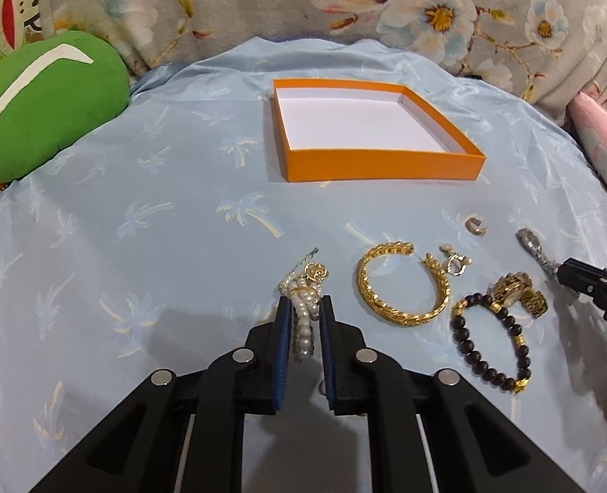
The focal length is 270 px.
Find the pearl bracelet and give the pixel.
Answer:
(301, 322)

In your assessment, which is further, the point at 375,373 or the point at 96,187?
the point at 96,187

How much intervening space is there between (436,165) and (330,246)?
0.457 feet

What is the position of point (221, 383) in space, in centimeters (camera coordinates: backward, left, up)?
(-6.6, 2.3, -3.9)

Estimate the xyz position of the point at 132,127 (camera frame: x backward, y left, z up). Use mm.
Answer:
(-274, 224, 153)

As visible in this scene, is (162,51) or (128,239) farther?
(162,51)

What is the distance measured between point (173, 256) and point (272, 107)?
25.0 centimetres

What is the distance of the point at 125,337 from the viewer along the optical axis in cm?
12.3

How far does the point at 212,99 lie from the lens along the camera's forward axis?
0.33m

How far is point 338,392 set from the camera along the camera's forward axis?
0.222 feet

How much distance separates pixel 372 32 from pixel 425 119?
0.25 meters

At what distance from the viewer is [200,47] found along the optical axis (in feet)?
1.23

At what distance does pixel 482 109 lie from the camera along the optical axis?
1.195ft

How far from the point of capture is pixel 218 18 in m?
0.33

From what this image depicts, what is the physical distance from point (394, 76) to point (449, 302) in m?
0.39

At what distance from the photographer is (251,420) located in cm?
10.5

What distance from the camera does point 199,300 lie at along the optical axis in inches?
5.73

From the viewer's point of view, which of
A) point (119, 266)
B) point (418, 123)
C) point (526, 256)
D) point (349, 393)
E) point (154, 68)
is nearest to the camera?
point (349, 393)
